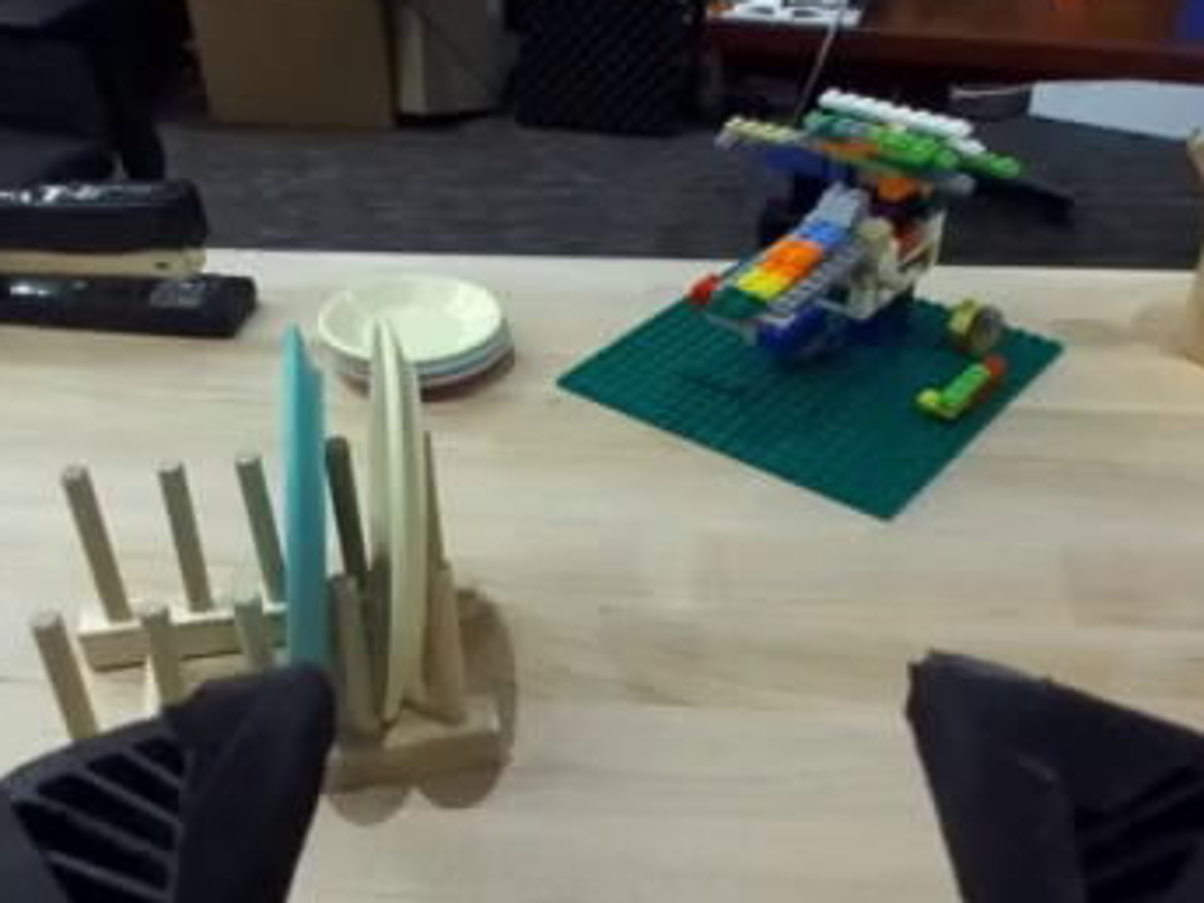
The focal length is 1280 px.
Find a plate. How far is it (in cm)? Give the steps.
Pixel: (446, 316)
Endpoints: (320, 322), (502, 322)
Apparent size = 502 - 320 = 182 px
Real size ≈ 8.0 cm
Distance from the camera = focal length × real size / apparent size = 1280 × 8.0 / 182 = 56.3 cm
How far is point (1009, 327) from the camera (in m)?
0.582
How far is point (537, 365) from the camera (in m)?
0.564
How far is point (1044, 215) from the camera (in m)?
2.628
